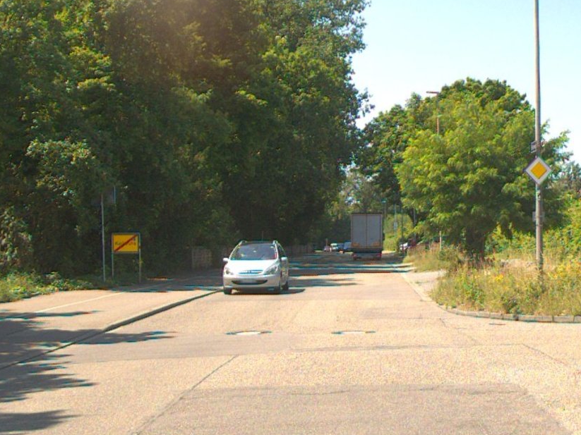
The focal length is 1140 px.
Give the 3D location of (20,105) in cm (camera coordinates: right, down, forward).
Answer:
(-878, -348, 3825)

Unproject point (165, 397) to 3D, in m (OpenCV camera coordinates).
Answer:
(-1.22, 1.69, 11.29)

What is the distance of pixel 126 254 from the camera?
47166mm

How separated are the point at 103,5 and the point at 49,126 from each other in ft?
21.1

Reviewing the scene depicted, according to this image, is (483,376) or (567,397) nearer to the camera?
(567,397)

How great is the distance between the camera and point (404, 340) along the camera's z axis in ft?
57.5

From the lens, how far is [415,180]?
41802 millimetres

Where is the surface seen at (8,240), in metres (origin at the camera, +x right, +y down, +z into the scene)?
(-8.64, 0.67, 36.03)

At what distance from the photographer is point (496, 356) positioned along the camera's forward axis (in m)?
14.0

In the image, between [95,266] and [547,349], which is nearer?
[547,349]

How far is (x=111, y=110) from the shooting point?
1632 inches

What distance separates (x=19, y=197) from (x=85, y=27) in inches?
265

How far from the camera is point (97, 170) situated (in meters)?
36.8

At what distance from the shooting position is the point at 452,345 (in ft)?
52.4

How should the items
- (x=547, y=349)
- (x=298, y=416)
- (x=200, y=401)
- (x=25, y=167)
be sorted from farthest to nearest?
(x=25, y=167), (x=547, y=349), (x=200, y=401), (x=298, y=416)

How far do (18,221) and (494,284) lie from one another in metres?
19.5

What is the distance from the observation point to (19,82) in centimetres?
3841

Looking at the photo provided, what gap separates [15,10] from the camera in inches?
1474

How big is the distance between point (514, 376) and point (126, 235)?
36486 mm

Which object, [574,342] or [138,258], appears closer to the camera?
[574,342]

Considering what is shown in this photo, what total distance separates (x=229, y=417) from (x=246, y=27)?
174 feet

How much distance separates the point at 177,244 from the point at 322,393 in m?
48.5

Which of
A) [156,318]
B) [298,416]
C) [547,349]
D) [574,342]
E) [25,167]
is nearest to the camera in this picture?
[298,416]
